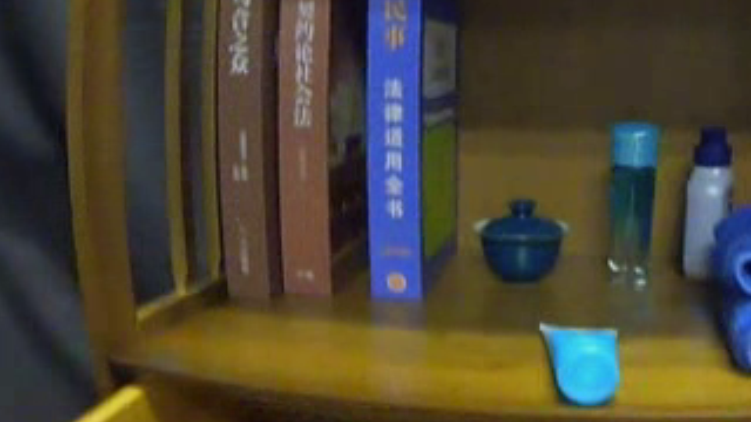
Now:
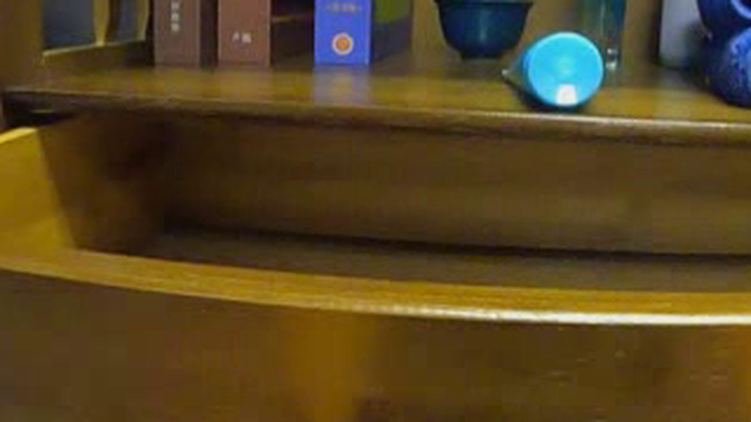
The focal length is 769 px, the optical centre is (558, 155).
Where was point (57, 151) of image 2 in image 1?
[158, 400]
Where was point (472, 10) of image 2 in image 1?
[511, 247]
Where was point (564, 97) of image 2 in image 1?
[587, 397]
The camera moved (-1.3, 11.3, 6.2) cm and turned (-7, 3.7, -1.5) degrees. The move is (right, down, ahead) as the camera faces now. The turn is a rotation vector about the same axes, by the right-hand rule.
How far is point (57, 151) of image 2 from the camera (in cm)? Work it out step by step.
Match in image 1: (158, 400)
Lens distortion: too large to triangulate
Depth ≈ 31.3 cm
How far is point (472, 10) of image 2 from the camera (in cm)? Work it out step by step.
Match in image 1: (511, 247)
Lens distortion: too large to triangulate
Depth ≈ 50.5 cm
